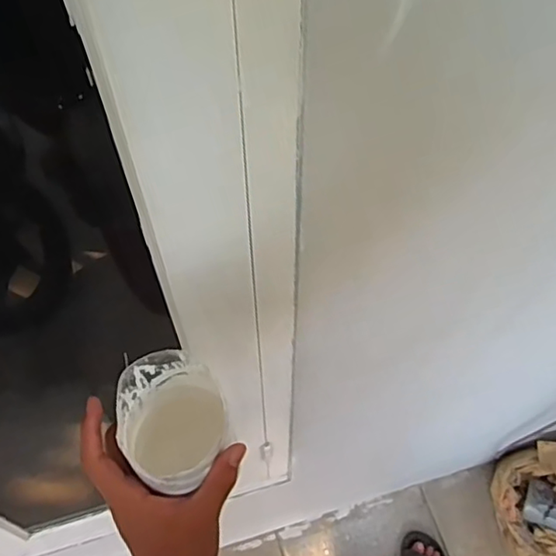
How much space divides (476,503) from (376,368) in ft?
1.555

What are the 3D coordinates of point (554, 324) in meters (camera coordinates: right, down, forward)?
(0.606, 0.101, 1.335)

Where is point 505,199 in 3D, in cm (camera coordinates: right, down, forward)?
(45.1, -15.6, 121.1)

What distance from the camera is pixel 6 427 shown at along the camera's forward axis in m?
1.875

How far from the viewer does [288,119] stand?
1.447 ft

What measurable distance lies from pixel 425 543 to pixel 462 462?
0.233m

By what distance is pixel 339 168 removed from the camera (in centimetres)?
134.8

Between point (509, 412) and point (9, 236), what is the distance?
1520 millimetres

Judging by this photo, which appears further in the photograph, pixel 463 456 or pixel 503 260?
pixel 463 456

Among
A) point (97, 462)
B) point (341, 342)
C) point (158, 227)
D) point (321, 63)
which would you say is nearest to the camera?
point (97, 462)

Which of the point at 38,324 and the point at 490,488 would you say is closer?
the point at 490,488

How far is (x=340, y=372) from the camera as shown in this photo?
5.354 feet

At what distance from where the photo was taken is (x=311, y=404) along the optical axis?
5.460ft

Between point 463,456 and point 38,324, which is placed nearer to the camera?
point 463,456

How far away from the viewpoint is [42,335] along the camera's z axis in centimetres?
199.6

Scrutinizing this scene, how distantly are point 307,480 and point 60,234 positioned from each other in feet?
3.658

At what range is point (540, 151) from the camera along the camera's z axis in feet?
3.569

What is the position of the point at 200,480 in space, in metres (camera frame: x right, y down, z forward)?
(-0.057, 0.149, 0.443)

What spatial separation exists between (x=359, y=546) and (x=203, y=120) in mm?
1459

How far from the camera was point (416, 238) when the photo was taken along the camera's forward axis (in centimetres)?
137.8

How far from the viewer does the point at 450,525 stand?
1630mm

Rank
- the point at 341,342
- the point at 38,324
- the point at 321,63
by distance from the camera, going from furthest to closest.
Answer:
the point at 38,324 → the point at 341,342 → the point at 321,63

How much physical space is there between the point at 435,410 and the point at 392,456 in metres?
0.187
